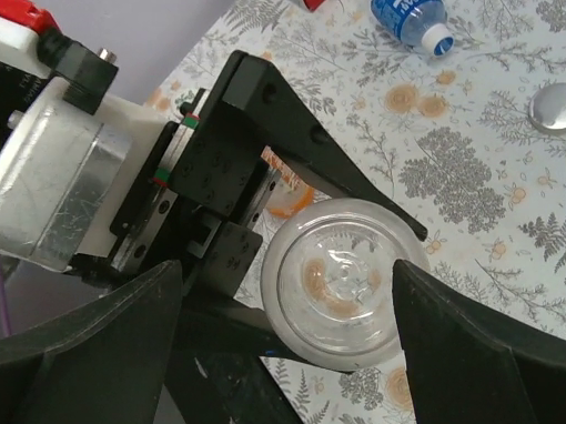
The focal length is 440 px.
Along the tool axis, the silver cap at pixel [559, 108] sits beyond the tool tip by 11 in.
